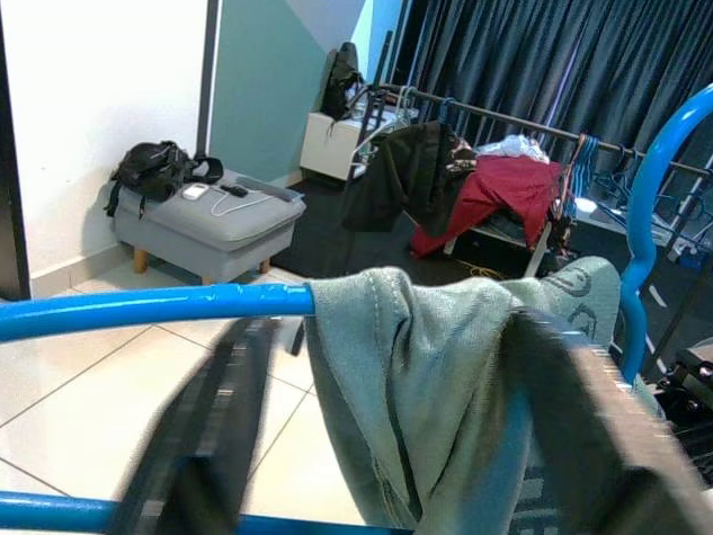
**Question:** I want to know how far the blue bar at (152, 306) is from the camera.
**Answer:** I'd say 86 mm.

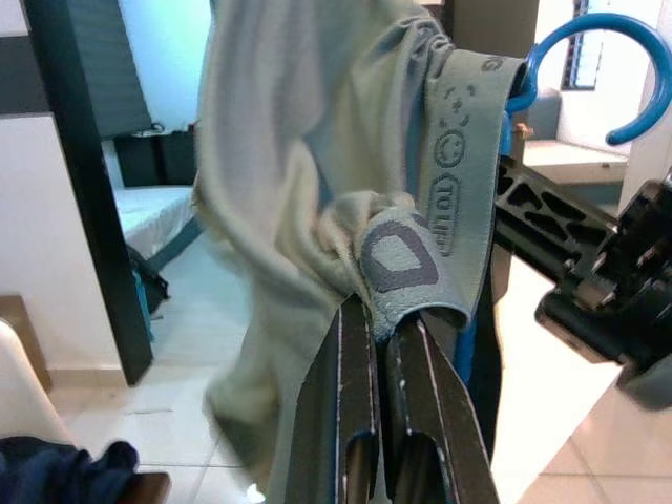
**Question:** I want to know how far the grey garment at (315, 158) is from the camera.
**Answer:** I'd say 160 mm.

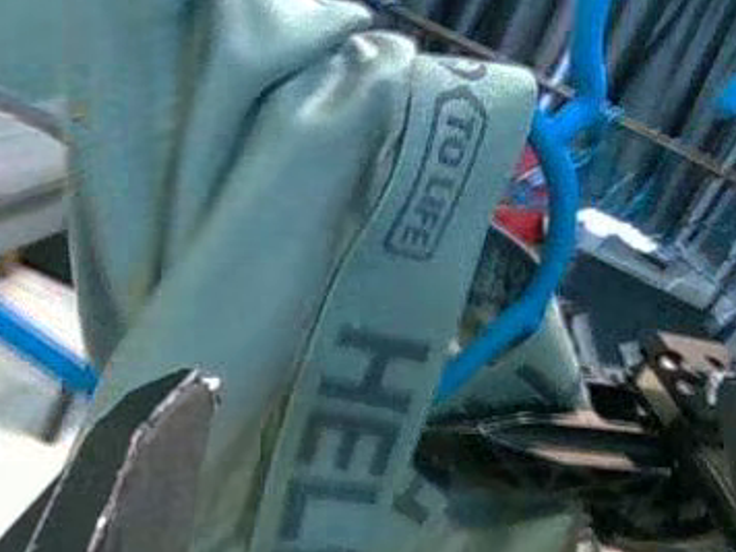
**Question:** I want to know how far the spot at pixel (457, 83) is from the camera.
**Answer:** I'd say 185 mm.

